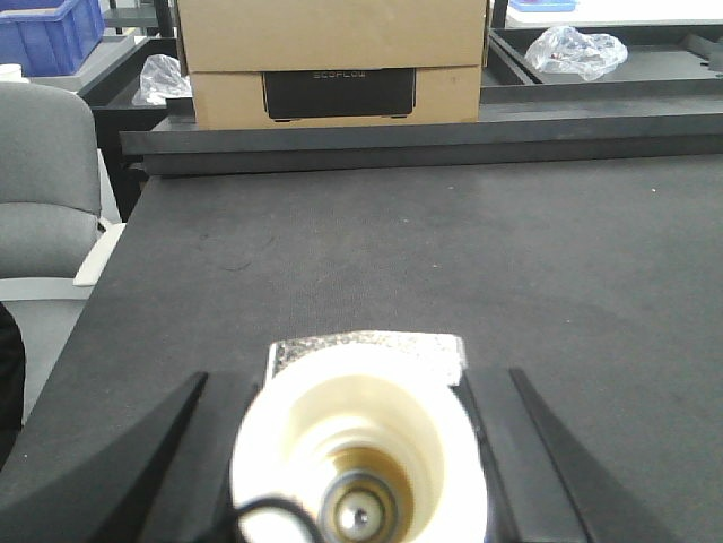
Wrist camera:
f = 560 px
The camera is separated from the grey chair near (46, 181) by 108.7 centimeters.
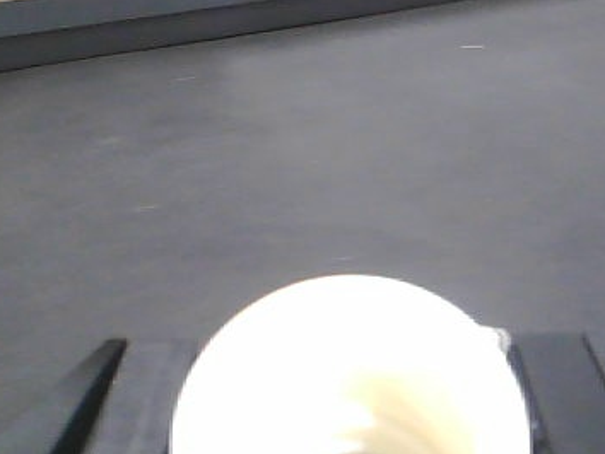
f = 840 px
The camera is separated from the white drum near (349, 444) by 13.6 centimeters.
